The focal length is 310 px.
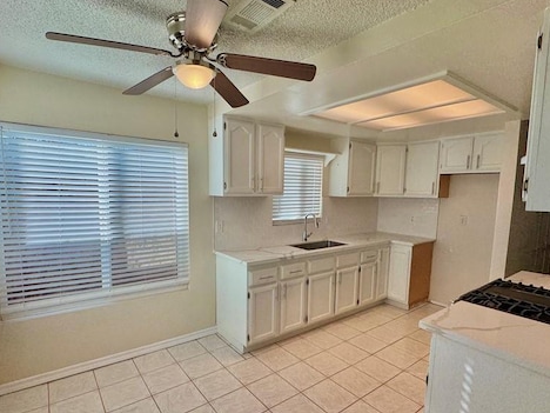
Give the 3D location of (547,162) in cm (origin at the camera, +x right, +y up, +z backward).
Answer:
(99, 15, -120)

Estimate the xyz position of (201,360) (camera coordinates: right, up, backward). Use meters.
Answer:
(-0.69, -1.44, -2.79)

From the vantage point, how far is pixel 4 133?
220cm

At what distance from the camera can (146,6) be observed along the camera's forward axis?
4.95 ft

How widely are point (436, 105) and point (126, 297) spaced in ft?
10.1

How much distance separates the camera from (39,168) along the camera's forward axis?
7.62 ft

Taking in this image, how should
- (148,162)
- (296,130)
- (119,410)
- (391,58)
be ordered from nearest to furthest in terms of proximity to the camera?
(391,58)
(119,410)
(148,162)
(296,130)

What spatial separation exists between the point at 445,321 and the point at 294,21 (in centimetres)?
167

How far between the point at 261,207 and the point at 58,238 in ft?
6.52

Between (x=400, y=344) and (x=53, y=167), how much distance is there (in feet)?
11.6

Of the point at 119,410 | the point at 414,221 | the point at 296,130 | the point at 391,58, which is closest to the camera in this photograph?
the point at 391,58

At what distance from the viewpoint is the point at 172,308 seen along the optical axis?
119 inches

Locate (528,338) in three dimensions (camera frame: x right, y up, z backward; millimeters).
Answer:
(1118, -588, -1394)

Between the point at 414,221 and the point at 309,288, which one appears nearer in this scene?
the point at 309,288

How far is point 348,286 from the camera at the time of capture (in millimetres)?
3713

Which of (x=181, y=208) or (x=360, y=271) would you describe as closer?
(x=181, y=208)

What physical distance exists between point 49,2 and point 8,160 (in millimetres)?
1303

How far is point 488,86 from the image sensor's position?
2191mm

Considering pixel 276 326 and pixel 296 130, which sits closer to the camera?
pixel 276 326

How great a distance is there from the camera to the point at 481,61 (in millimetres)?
1800

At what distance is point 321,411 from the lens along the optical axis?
216cm

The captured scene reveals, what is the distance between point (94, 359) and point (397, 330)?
3094 millimetres

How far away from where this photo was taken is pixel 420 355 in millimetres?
2944
